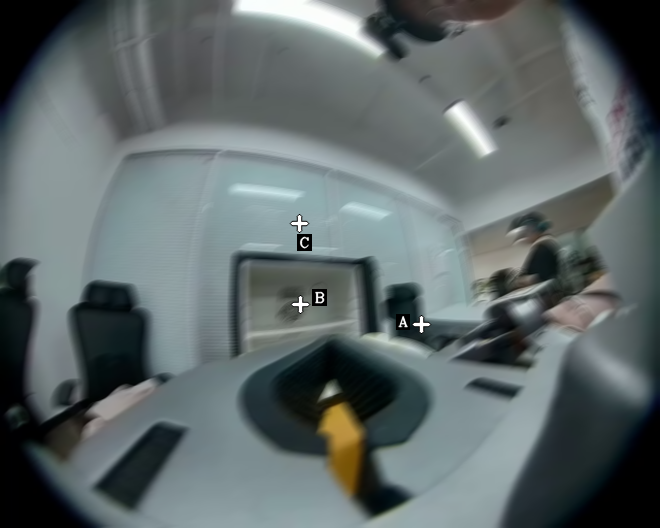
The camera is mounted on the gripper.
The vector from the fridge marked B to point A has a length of 128.7 centimetres.
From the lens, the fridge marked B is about 61.3 centimetres away.
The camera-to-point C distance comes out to 121.5 centimetres.
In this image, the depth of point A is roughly 131.3 centimetres.
